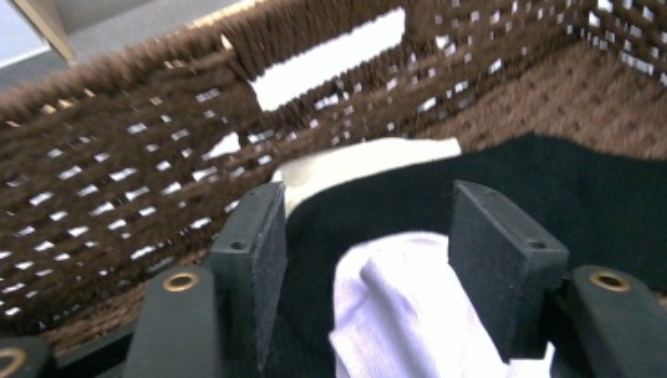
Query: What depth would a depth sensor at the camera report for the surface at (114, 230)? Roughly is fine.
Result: 0.17 m
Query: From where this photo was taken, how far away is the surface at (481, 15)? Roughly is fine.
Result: 0.20 m
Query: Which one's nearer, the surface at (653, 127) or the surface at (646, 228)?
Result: The surface at (646, 228)
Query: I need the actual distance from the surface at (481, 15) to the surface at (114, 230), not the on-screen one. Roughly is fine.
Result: 0.20 m
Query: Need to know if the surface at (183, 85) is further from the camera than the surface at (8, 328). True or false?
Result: False
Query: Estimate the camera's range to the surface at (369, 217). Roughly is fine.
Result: 0.18 m
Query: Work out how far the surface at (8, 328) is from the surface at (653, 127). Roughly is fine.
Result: 0.35 m
